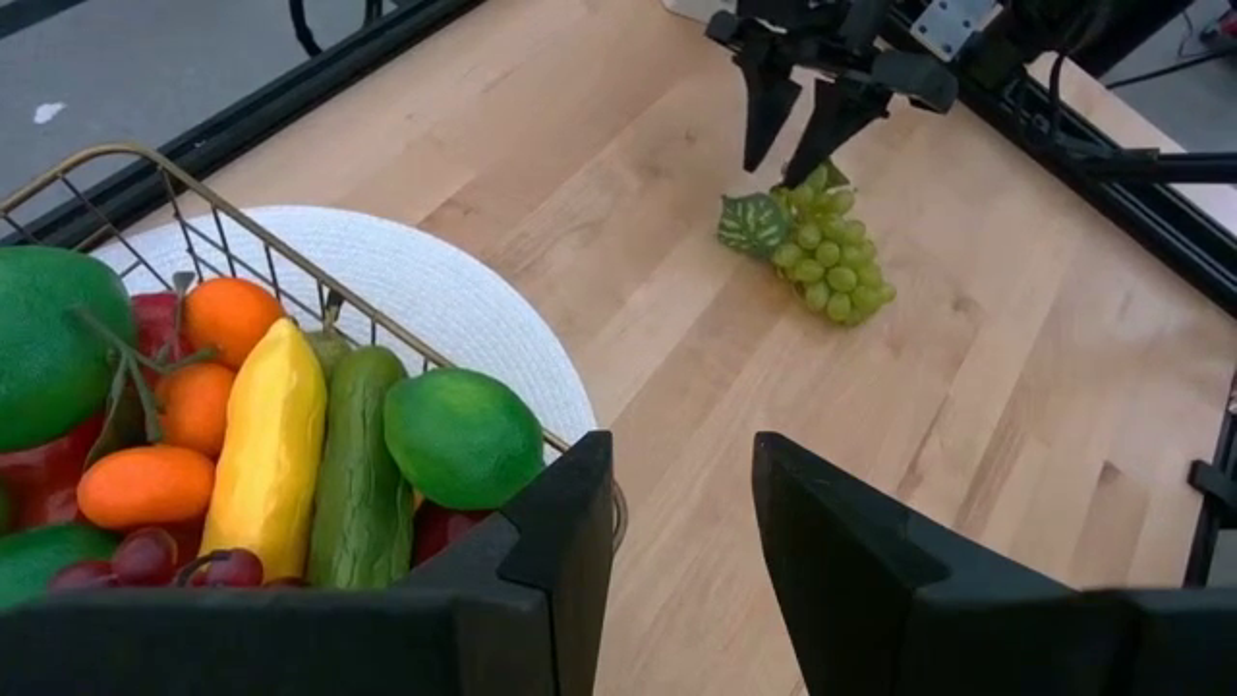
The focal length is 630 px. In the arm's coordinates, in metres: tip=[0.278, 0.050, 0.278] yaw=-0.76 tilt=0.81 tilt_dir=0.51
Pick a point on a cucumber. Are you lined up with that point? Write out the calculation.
Cucumber: at (362, 495)
Spot straight below the gripper: (499, 576)
Gap right in the image ≈ -0.068 m
Gap up in the image ≈ 0.021 m
Image right, in the arm's axes = (cos(yaw), sin(yaw)) = (cos(-0.76), sin(-0.76)) = (0.725, -0.689)
Image up, in the arm's axes = (-sin(yaw), cos(yaw)) = (0.689, 0.725)
Move = gap right × image right + gap up × image up = -0.068 × (0.725, -0.689) + 0.021 × (0.689, 0.725) = (-0.035, 0.062) m
Target = tip + move = (0.278, 0.050) + (-0.035, 0.062) = (0.243, 0.112) m
Length of the move = √((-0.035)² + 0.062²) = 0.071 m
Lined up (within 0.02 m)? 0.071 ≥ 0.02, so no
